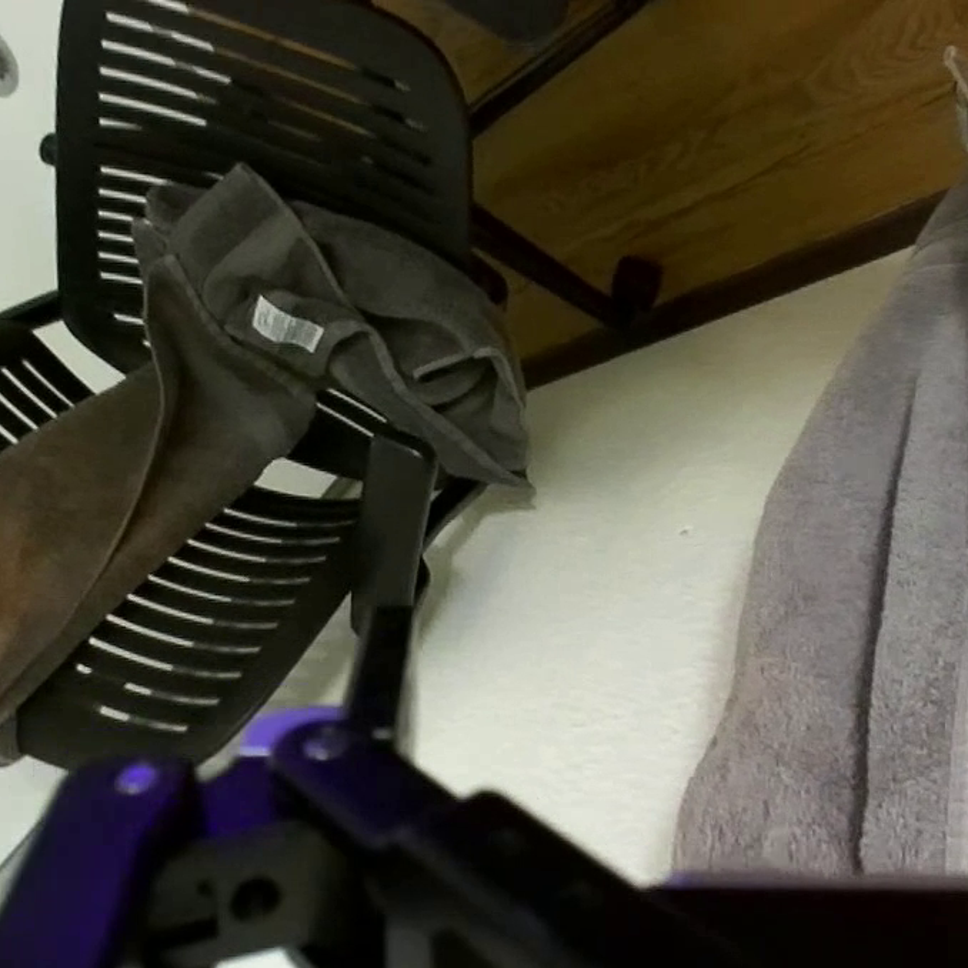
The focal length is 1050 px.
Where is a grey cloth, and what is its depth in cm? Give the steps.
Location: (320, 290)
Edge pixels: (150, 194), (523, 410)
Size in the image = sqrt((523 - 150)^2 + (410 - 194)^2) = 431 px
Actual size ≈ 42.8 cm
Depth = focal length * actual size / size in the image = 1050 * 42.8 / 431 = 104.3 cm
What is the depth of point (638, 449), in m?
1.110
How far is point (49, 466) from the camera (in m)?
0.972
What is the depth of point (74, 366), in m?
1.159
